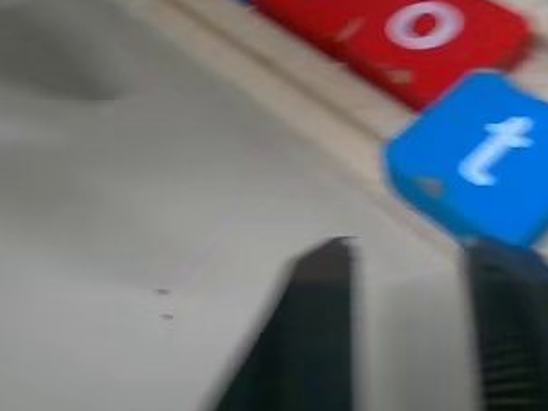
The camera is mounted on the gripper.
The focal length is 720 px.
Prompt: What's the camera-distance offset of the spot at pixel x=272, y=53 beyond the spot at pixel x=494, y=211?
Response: Close to 1.7 in.

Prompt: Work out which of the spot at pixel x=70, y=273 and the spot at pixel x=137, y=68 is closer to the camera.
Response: The spot at pixel x=70, y=273 is closest.

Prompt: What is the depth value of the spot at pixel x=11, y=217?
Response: Depth: 6.1 in.

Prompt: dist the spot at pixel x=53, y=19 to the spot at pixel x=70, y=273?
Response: That's roughly 3.1 in.

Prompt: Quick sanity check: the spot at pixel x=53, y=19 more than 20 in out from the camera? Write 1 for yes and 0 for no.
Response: 0

